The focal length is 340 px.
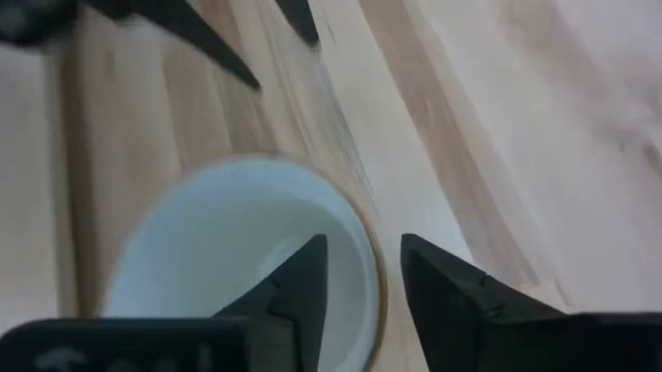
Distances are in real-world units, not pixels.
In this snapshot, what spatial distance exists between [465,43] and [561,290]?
0.576 ft

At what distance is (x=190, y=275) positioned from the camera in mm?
227

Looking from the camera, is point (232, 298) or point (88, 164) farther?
point (88, 164)

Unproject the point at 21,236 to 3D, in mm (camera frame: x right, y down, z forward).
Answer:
(-191, 31, 207)

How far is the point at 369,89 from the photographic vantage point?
245 mm

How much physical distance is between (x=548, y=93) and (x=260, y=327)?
25.2cm

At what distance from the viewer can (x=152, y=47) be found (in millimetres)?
288

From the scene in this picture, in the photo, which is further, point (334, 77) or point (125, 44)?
point (125, 44)

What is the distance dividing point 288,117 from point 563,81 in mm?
190

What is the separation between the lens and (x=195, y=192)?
23.4cm

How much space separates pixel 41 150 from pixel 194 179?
0.331 ft

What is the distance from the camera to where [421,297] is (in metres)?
0.087

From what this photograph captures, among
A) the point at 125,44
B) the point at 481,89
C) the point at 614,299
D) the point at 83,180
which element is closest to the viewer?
the point at 614,299

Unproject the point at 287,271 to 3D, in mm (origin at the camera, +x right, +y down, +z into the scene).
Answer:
(-10, 20, 77)

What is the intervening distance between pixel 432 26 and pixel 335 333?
226mm

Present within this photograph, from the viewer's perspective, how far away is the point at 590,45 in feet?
0.749

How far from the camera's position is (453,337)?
7.0 centimetres

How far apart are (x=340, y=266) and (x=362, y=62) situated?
14.9cm

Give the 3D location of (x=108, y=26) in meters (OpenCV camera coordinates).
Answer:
(-0.202, -0.145, 0.304)

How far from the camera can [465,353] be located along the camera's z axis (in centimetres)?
6.6

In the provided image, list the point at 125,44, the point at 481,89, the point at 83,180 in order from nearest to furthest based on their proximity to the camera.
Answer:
the point at 481,89, the point at 83,180, the point at 125,44

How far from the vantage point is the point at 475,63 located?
0.781 feet

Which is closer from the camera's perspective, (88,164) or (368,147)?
(368,147)
